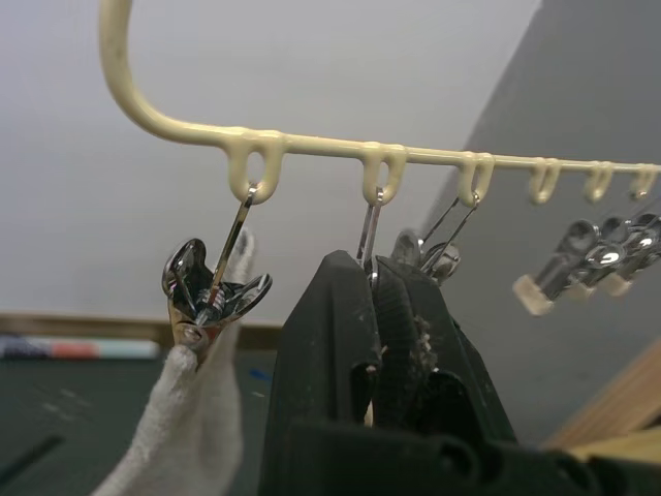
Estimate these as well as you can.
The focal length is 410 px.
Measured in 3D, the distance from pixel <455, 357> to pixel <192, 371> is 8.4 centimetres.
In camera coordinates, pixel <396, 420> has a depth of 6.7 centimetres.
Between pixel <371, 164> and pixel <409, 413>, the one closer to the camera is pixel <409, 413>.
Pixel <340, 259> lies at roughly 8.8 centimetres from the camera.
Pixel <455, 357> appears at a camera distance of 6.7 centimetres.
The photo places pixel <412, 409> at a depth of 6.6 centimetres.
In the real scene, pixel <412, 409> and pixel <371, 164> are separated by 7.4 centimetres, point to point.
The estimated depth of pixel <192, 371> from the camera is 12.1 centimetres.
